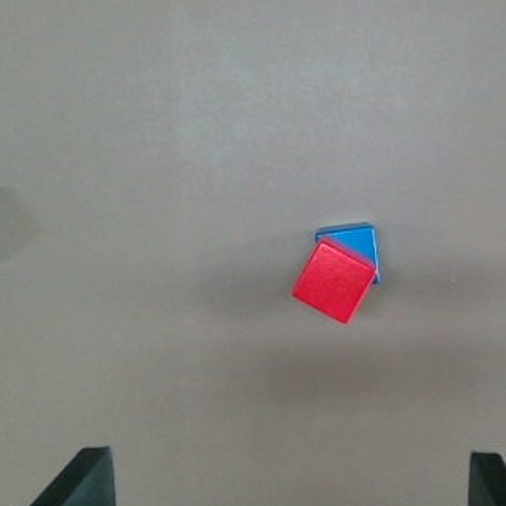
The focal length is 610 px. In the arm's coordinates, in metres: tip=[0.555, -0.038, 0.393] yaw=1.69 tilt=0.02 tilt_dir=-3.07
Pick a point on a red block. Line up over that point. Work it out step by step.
Red block: at (338, 277)
Spot straight below the gripper: (318, 285)
Error right in the image ≈ 0.016 m
Error up in the image ≈ 0.006 m
Image right, in the arm's axes = (cos(yaw), sin(yaw)) = (cos(1.69), sin(1.69)) = (-0.119, 0.993)
Image up, in the arm's axes = (-sin(yaw), cos(yaw)) = (-0.993, -0.119)
Move = error right × image right + error up × image up = 0.016 × (-0.119, 0.993) + 0.006 × (-0.993, -0.119) = (-0.008, 0.015) m
New position = tip + move = (0.555, -0.038) + (-0.008, 0.015) = (0.547, -0.023) m
Length of the move = √((-0.008)² + 0.015²) = 0.017 m
Lined up already (within 0.02 m)? 0.017 < 0.02, so yes
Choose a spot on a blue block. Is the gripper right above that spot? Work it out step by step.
Blue block: at (358, 238)
Spot straight below the gripper: (318, 285)
Error right in the image ≈ 0.033 m
Error up in the image ≈ 0.032 m
Image right, in the arm's axes = (cos(yaw), sin(yaw)) = (cos(1.69), sin(1.69)) = (-0.119, 0.993)
Image up, in the arm's axes = (-sin(yaw), cos(yaw)) = (-0.993, -0.119)
Move = error right × image right + error up × image up = 0.033 × (-0.119, 0.993) + 0.032 × (-0.993, -0.119) = (-0.036, 0.029) m
New position = tip + move = (0.555, -0.038) + (-0.036, 0.029) = (0.519, -0.009) m
Length of the move = √((-0.036)² + 0.029²) = 0.046 m
Lined up (within 0.02 m)? 0.046 ≥ 0.02, so no
